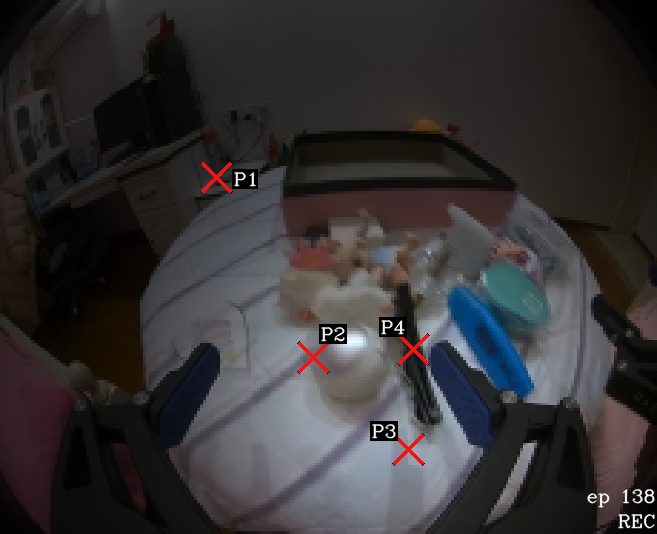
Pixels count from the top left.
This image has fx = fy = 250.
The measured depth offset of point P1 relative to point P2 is 1093 mm.
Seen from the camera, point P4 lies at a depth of 143 mm.
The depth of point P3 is 107 mm.
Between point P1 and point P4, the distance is 1402 mm.
